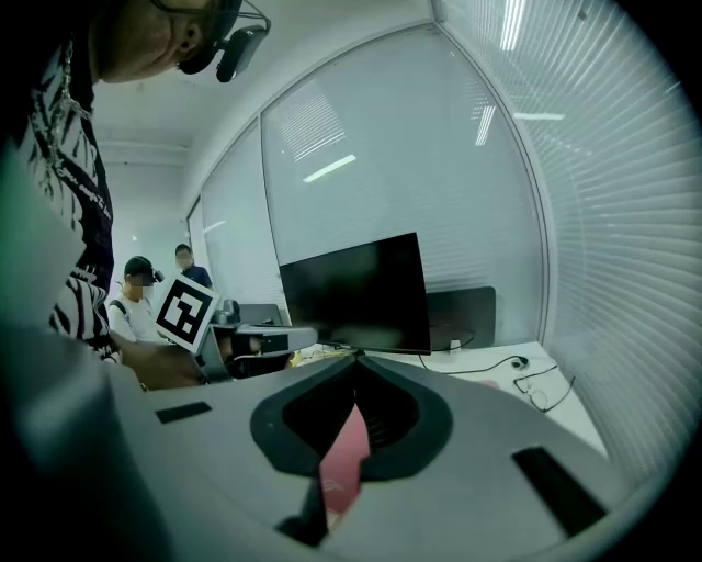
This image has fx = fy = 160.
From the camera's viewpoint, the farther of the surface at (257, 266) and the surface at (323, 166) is the surface at (257, 266).
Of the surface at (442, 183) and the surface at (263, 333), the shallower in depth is the surface at (263, 333).
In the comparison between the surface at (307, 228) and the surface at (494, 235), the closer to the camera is the surface at (494, 235).
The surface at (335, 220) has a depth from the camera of seventy-three centimetres.
